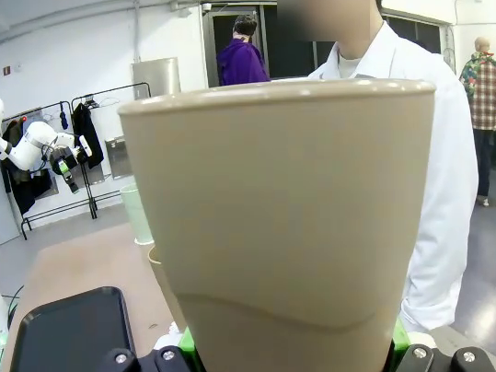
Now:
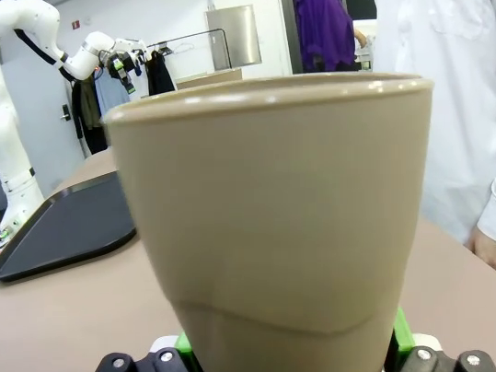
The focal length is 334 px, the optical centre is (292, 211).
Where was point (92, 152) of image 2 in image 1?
[21, 210]
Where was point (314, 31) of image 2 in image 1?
hidden
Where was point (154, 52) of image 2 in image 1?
[80, 105]
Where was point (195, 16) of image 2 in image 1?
[121, 68]
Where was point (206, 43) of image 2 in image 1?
[131, 97]
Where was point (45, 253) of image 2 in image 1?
out of view
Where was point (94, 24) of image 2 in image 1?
[24, 72]
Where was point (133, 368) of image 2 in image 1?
on the gripper
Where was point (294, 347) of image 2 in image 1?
moved
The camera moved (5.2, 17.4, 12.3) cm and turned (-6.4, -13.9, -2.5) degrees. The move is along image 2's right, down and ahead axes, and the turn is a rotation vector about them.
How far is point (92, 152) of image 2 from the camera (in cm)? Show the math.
In image 1: (21, 210)
Lens distortion: too large to triangulate
Estimated depth ≈ 340.6 cm
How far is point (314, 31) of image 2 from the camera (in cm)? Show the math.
In image 1: hidden, so can't triangulate
Estimated depth ≈ 208.5 cm
